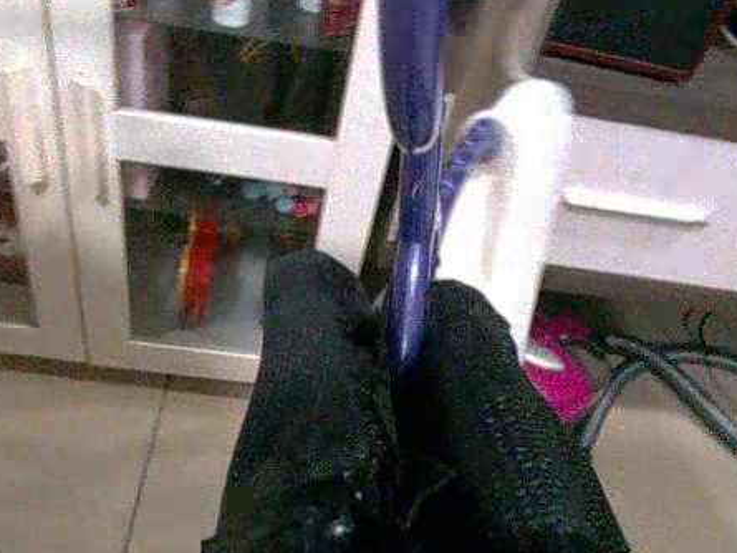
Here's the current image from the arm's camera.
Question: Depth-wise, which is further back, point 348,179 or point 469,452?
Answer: point 348,179

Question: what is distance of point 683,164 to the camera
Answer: about 74.6 cm

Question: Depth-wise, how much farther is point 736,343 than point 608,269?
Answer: about 40.2 cm

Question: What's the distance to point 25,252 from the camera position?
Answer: about 79.8 cm

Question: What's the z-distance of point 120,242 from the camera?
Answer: about 77.2 cm

